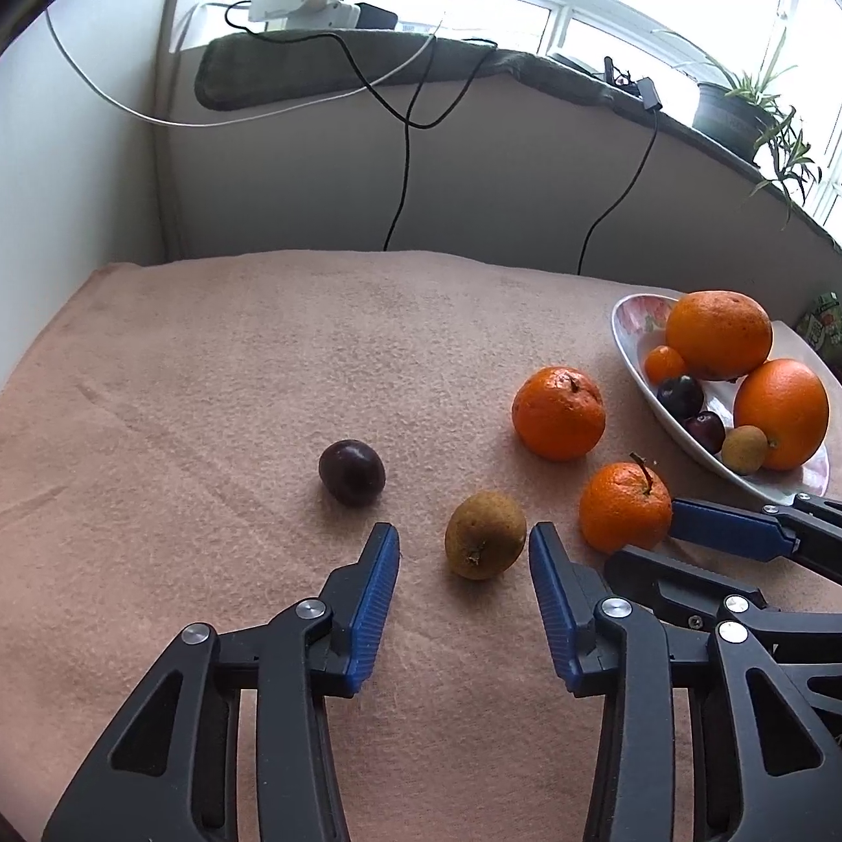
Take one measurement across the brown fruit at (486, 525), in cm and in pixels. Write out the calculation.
Physical size ≈ 2.9 cm
Edge pixels: (486, 491), (486, 580)
Size in pixels = 580 - 491 = 89 px
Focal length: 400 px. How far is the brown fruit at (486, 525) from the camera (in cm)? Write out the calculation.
Distance = focal length × physical size / size in pixels = 400 × 2.9 / 89 = 13.0 cm
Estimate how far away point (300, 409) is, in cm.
16.1
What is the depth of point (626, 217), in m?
0.424
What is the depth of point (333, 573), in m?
0.094
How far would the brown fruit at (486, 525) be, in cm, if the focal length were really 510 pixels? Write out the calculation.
Distance = focal length × physical size / size in pixels = 510 × 2.9 / 89 = 16.6 cm
